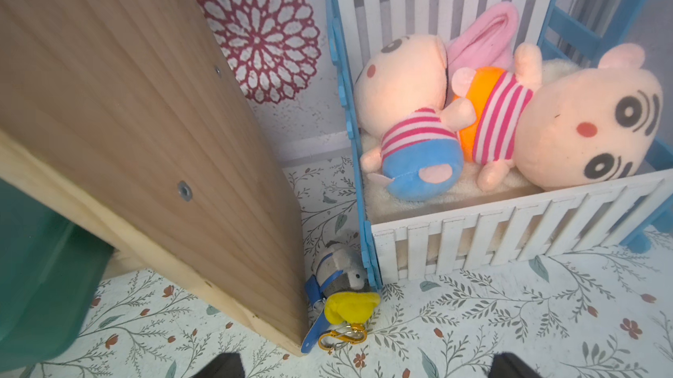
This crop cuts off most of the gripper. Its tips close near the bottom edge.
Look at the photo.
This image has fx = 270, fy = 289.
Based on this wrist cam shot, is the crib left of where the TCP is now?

No

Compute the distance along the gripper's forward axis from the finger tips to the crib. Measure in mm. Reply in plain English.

163 millimeters or so.

